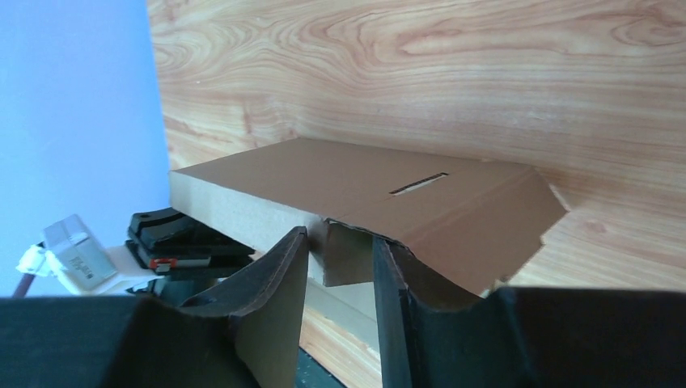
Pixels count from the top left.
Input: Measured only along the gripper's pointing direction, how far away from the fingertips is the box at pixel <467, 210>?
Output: Still 0.009 metres.
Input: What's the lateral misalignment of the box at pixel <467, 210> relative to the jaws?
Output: For the box at pixel <467, 210>: 0.062 metres to the right.
